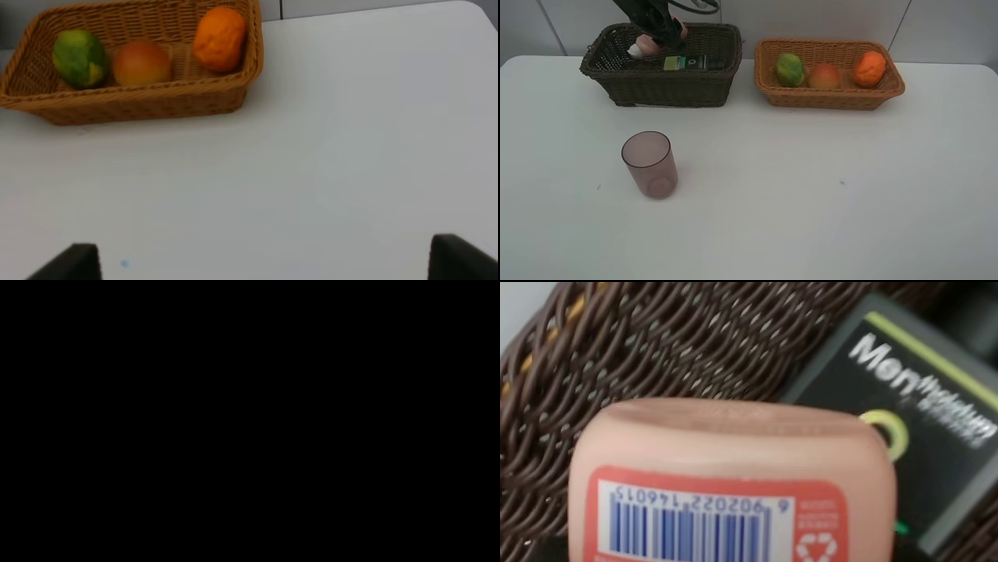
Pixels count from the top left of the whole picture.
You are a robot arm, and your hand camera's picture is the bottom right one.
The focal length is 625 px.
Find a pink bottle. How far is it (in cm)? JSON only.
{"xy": [730, 524], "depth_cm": 9.2}
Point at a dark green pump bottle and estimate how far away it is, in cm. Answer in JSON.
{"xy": [927, 431], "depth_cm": 17.4}
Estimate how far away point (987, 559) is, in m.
0.204
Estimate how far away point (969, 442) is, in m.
0.170
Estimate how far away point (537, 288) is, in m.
0.213
